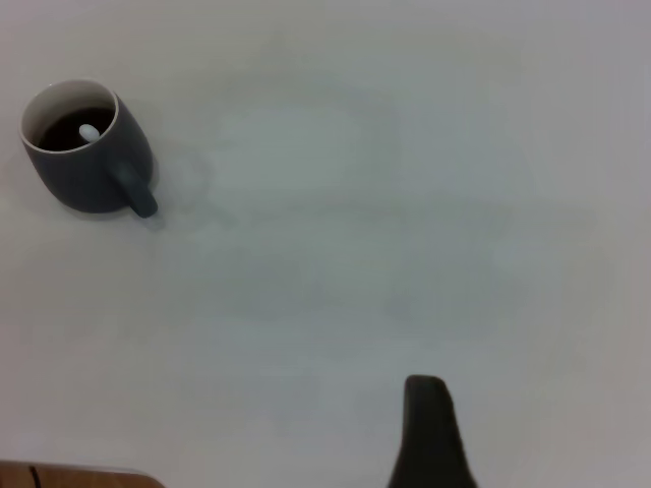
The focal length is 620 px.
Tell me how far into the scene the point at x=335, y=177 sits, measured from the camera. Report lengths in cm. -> Roughly 56.6 cm from the viewpoint.
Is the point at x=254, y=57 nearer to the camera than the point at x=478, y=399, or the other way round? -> I'd say the point at x=478, y=399.
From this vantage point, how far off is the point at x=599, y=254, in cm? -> Looks like 52.6 cm.
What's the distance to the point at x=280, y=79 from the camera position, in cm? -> I'd estimate 62.4 cm.
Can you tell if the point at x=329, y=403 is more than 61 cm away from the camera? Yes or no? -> No
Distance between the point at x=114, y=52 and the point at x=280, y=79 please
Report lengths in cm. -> About 17.6 cm, straight-line.
